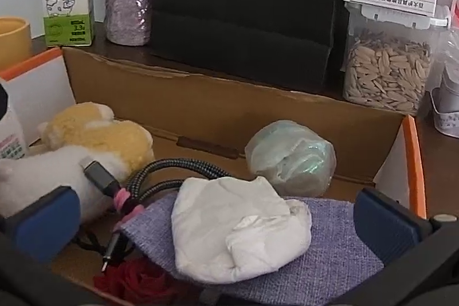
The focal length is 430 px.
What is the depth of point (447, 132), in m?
0.42
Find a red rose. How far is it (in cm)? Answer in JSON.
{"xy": [140, 285], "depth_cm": 19.5}
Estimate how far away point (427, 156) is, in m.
0.38
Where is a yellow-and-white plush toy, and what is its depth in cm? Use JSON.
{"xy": [97, 141], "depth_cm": 27.3}
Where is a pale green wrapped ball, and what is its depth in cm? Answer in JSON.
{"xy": [289, 153], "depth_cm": 28.1}
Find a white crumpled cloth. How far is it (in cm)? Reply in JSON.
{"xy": [238, 230], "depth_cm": 20.0}
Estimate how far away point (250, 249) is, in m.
0.19
